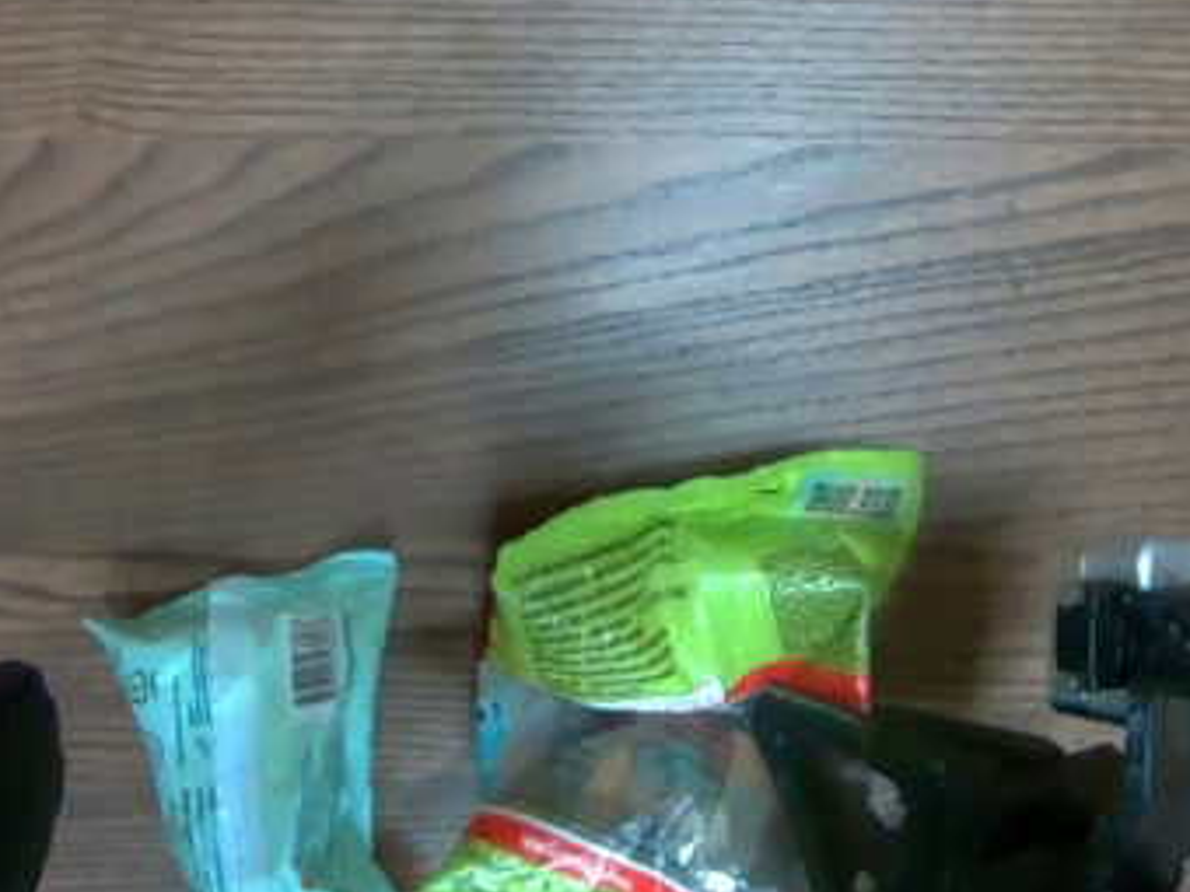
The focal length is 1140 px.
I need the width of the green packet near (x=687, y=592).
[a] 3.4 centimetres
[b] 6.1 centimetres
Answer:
b
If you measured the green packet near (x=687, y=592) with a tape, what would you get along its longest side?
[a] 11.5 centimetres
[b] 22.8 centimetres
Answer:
a
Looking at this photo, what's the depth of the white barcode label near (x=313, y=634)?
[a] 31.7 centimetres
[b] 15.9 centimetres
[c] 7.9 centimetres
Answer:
a
